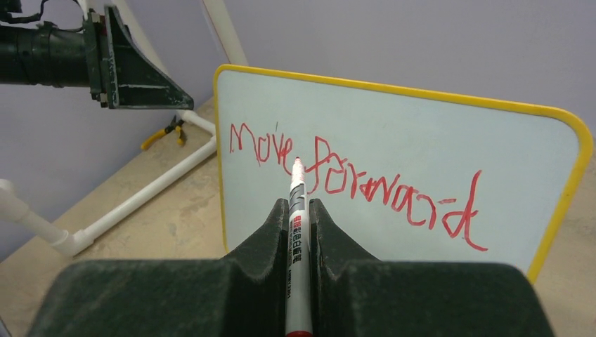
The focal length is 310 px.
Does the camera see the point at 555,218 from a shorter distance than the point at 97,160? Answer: yep
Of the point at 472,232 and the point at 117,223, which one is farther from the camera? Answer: the point at 117,223
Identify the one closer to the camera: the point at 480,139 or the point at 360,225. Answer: the point at 480,139
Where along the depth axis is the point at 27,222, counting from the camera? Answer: 48.3 cm
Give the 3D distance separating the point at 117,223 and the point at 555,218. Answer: 66.6 cm
